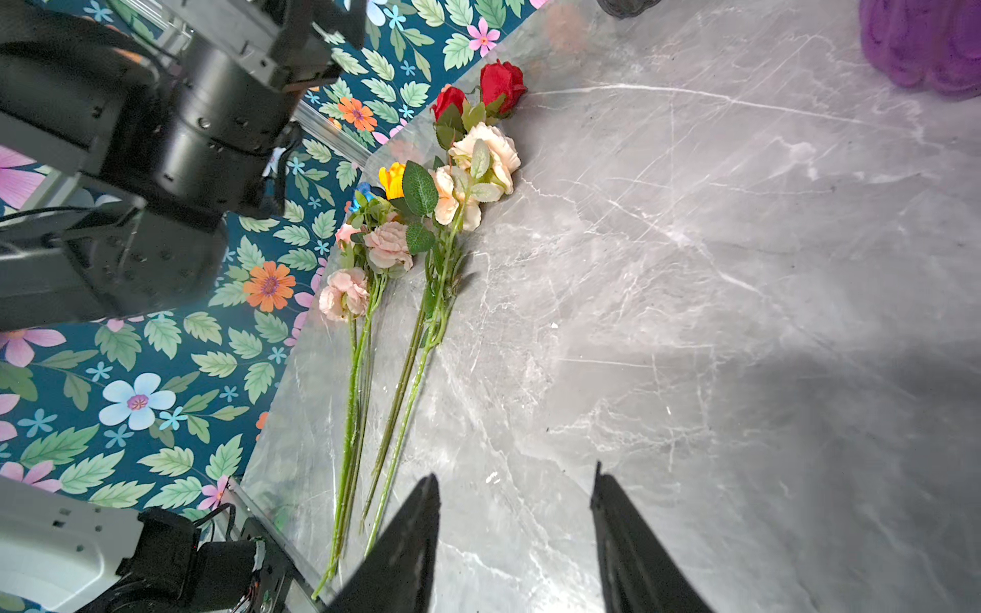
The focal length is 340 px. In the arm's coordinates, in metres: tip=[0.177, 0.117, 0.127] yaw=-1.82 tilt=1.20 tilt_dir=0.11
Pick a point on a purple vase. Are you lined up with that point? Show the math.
Purple vase: pixel (914, 39)
Where the gripper would land if it went straight down: (672, 512)
Error right in the image ≈ 0.164 m
Error up in the image ≈ 0.163 m
Image right, in the arm's axes = (cos(yaw), sin(yaw)) = (cos(-1.82), sin(-1.82)) = (-0.247, -0.969)
Image up, in the arm's axes = (-sin(yaw), cos(yaw)) = (0.969, -0.247)
Move = error right * image right + error up * image up = 0.164 * (-0.247, -0.969) + 0.163 * (0.969, -0.247) = (0.117, -0.199) m
New position = tip + move = (0.177, 0.117) + (0.117, -0.199) = (0.294, -0.082) m
Length of the move = sqrt(0.117^2 + (-0.199)^2) = 0.231 m
Lined up (within 0.02 m)? 0.231 >= 0.02, so no
